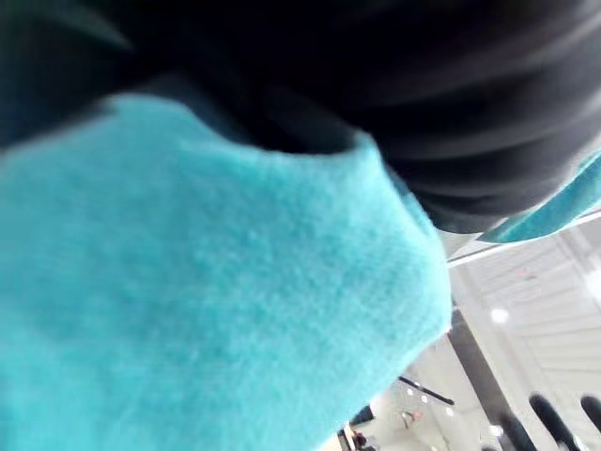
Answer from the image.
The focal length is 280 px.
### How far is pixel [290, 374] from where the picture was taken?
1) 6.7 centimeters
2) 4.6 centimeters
1)

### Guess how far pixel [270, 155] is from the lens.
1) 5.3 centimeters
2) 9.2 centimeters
1)

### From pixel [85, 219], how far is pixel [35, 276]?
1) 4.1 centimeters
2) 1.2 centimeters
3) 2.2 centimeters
2)

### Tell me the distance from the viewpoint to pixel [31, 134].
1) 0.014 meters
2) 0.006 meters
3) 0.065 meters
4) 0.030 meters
3)

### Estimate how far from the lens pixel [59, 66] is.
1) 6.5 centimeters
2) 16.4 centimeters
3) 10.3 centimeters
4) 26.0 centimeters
1)

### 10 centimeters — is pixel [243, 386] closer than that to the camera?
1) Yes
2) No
1)

